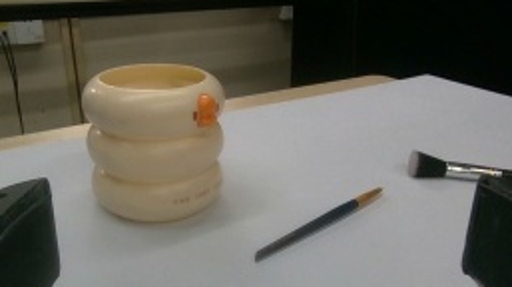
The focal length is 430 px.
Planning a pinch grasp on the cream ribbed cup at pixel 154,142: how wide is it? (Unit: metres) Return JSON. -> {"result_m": 0.096}
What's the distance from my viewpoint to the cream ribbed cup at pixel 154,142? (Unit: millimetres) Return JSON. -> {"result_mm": 292}
